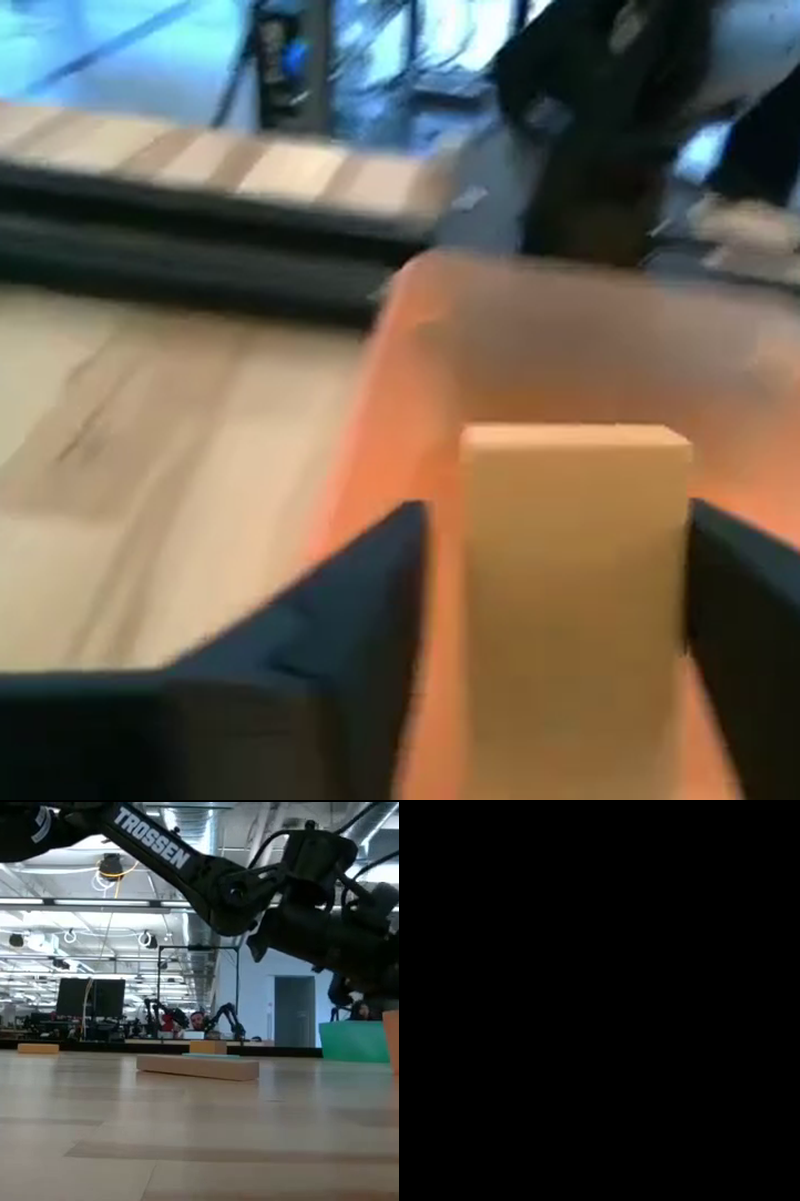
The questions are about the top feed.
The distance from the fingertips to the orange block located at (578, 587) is 2 centimeters.
